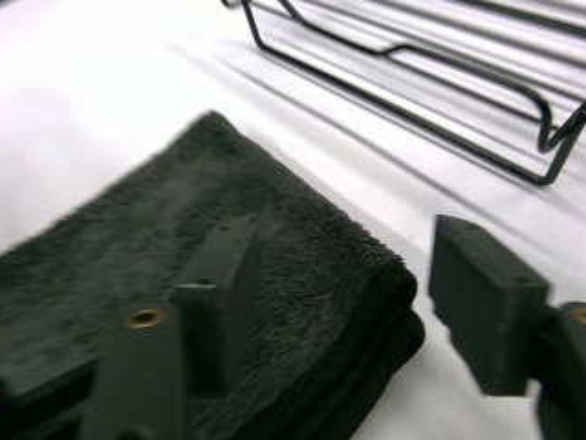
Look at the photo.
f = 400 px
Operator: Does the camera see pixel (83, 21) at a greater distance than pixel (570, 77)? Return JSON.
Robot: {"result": true}
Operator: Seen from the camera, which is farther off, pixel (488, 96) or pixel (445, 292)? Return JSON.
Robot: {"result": "pixel (488, 96)"}
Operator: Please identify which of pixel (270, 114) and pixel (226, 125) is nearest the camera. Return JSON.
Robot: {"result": "pixel (226, 125)"}
